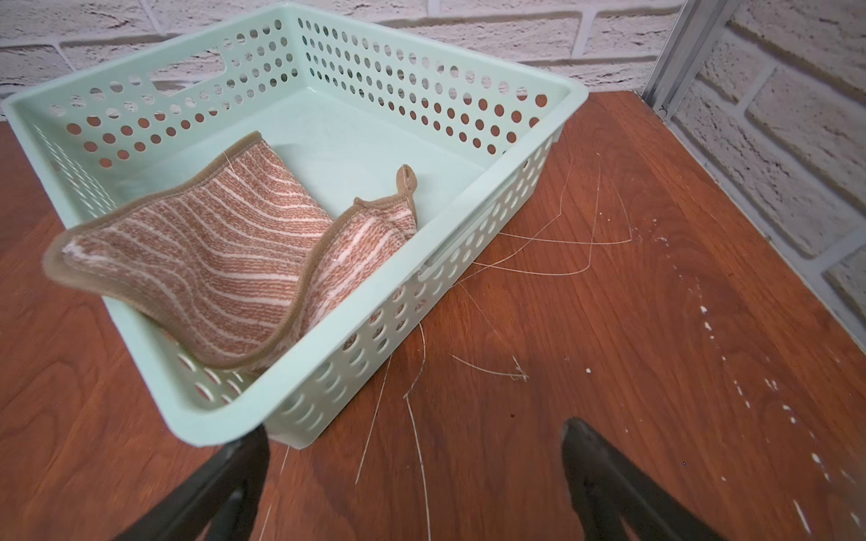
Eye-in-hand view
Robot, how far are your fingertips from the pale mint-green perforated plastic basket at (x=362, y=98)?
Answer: 32.8 cm
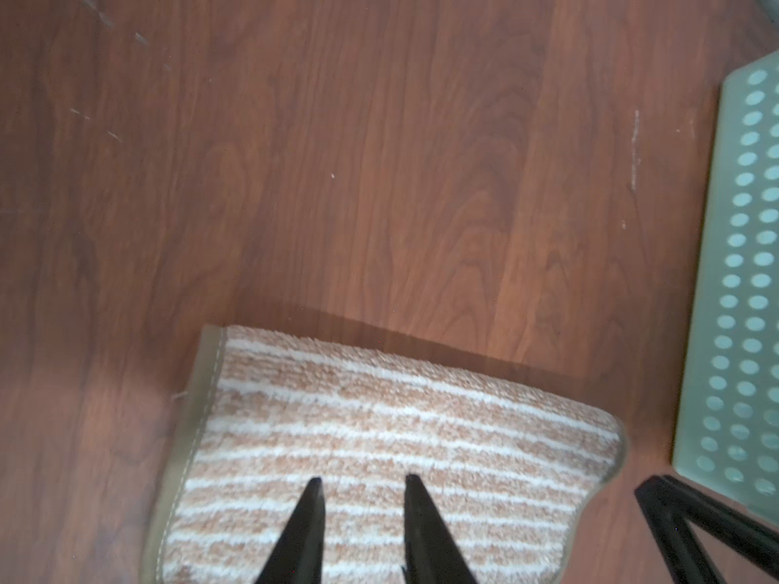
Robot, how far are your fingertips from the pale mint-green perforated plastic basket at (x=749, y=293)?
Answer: 31.3 cm
